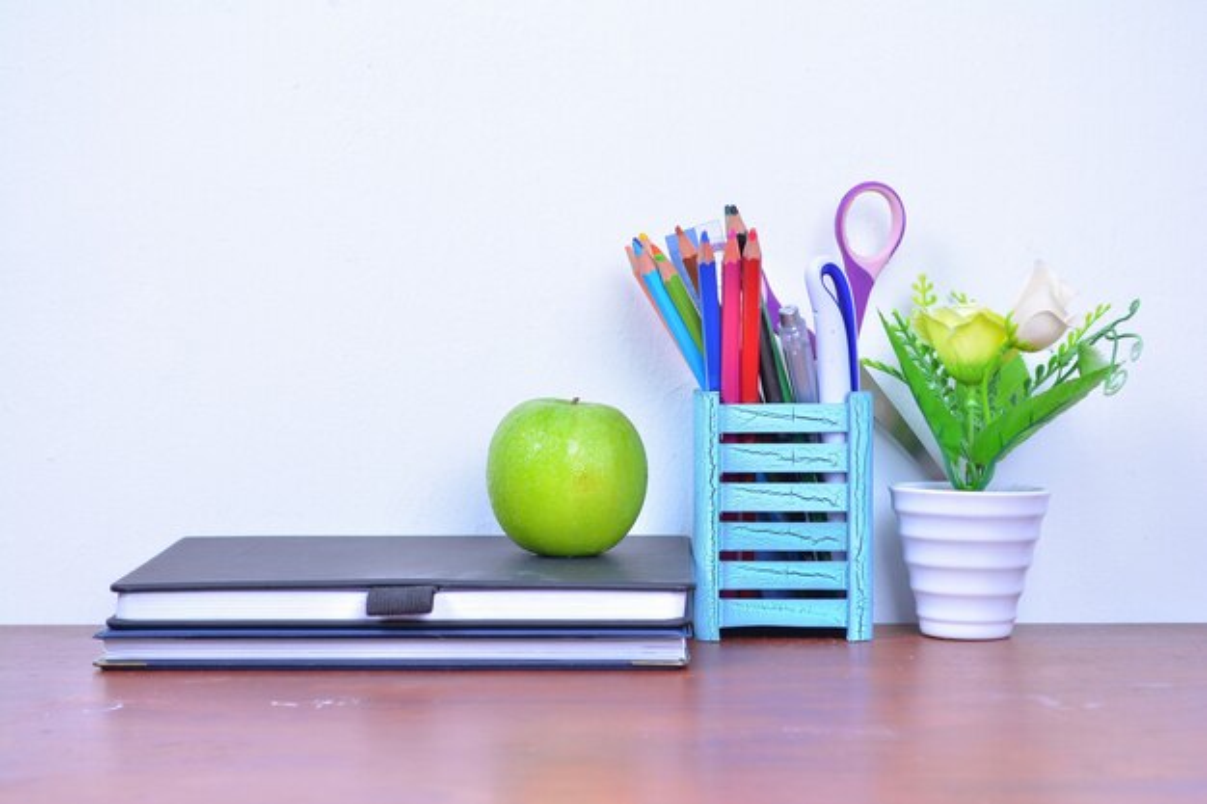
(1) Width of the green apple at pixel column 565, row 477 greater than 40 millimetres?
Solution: yes
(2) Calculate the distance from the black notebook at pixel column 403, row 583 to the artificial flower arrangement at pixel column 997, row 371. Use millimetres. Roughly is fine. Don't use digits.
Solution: two hundred eighty-eight millimetres
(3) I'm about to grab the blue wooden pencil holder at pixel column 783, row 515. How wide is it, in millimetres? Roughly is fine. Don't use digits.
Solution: seventy-seven millimetres
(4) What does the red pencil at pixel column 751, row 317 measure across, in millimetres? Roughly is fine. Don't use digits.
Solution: eight millimetres
